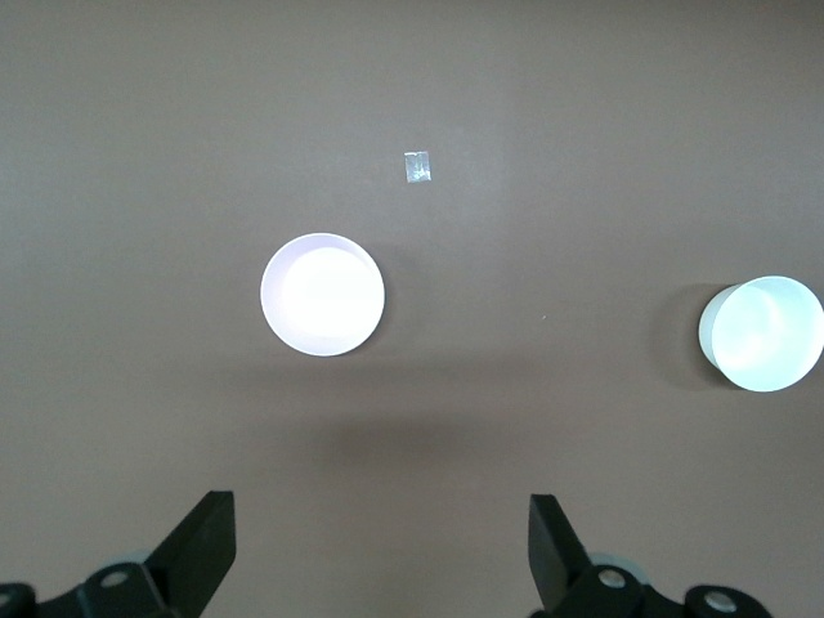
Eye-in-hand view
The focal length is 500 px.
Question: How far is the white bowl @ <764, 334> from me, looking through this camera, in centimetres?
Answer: 53.5 centimetres

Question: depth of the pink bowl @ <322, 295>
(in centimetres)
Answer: 52.5 centimetres

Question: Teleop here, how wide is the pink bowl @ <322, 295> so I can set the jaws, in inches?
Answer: 4.9 inches

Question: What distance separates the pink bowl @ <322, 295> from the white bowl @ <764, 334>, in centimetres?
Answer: 47.6 centimetres

